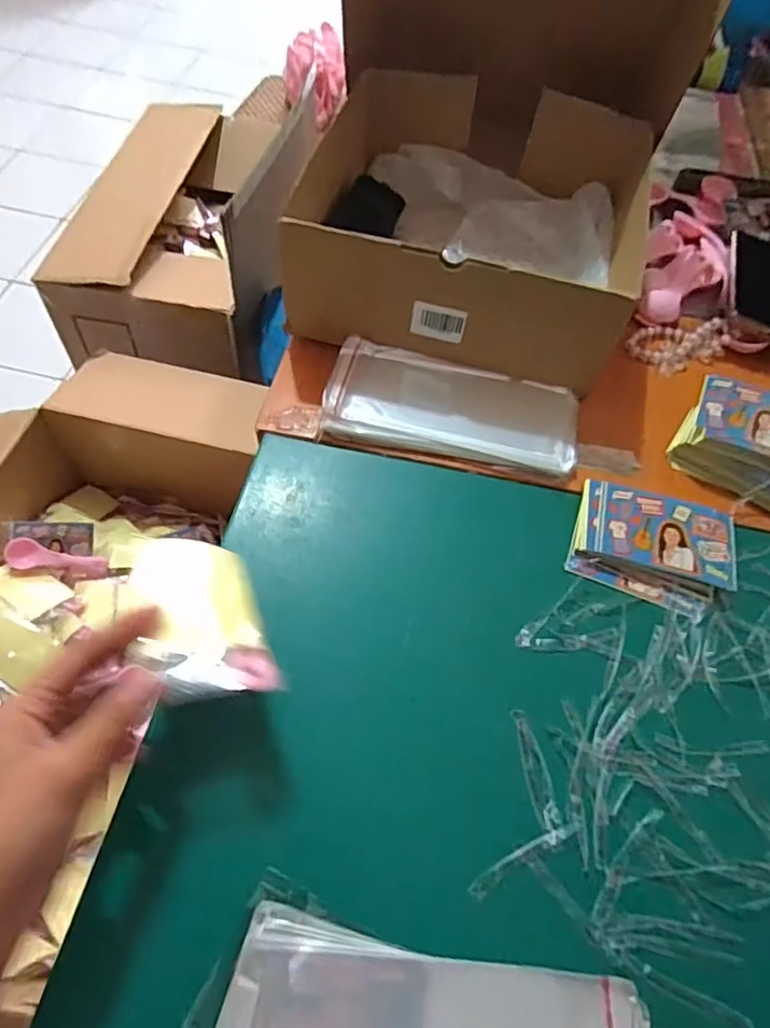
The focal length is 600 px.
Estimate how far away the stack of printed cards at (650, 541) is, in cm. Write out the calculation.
Edge pixels: (571, 537), (738, 579)
Actual size: about 11.9 cm
Size in pixels = sqrt((738 - 571)^2 + (579 - 537)^2) = 172 px
Depth = focal length * actual size / size in pixels = 600 * 11.9 / 172 = 41.5 cm
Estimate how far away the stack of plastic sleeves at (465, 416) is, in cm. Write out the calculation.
Edge pixels: (325, 387), (577, 442)
Actual size: about 20.2 cm
Size in pixels = sqrt((577 - 325)^2 + (442 - 387)^2) = 258 px
Depth = focal length * actual size / size in pixels = 600 * 20.2 / 258 = 47.0 cm
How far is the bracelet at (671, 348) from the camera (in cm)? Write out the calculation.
Edge pixels: (624, 347), (730, 335)
Actual size: about 9.3 cm
Size in pixels = sqrt((730 - 624)^2 + (347 - 335)^2) = 107 px
Depth = focal length * actual size / size in pixels = 600 * 9.3 / 107 = 52.1 cm
